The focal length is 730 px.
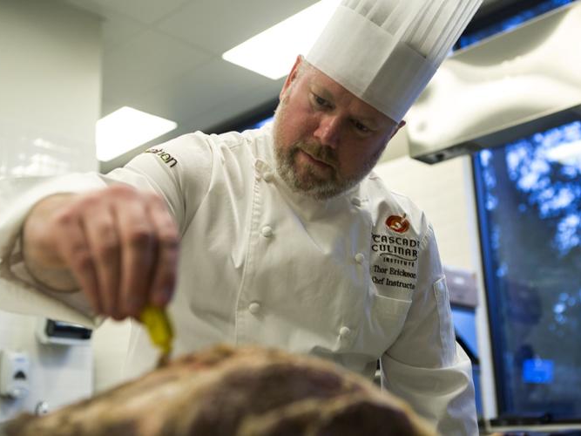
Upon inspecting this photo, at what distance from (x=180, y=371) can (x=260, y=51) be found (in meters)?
4.08

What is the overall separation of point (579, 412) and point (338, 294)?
2769 mm

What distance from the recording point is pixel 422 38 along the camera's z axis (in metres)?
1.63

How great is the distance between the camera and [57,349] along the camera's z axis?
143 inches

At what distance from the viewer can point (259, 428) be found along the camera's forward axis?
55 centimetres

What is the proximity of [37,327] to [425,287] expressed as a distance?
2450 mm

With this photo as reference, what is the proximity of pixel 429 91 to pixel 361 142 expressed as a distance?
1.34 m

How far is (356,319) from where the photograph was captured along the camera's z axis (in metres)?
1.46

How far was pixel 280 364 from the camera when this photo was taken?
61 centimetres

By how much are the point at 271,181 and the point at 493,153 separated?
3.07 meters

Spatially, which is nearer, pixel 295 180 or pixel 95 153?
pixel 295 180

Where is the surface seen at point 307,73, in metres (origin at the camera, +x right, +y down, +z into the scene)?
(0.04, -0.31, 1.57)

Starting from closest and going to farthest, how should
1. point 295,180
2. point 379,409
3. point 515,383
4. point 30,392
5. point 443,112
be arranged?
point 379,409
point 295,180
point 443,112
point 30,392
point 515,383

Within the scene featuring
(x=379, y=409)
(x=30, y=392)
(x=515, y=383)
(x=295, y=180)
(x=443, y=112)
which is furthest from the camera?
(x=515, y=383)

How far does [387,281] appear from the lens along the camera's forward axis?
5.12 ft

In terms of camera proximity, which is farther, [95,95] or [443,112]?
[95,95]

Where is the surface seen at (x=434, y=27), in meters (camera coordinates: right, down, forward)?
(0.32, -0.42, 1.62)

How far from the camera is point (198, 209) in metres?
1.46

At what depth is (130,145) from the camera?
5.85 meters

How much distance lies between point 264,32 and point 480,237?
1.74 m

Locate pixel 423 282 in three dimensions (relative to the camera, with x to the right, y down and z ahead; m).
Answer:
(0.30, 0.14, 1.65)

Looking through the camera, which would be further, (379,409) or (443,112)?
(443,112)

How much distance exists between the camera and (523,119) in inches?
94.5
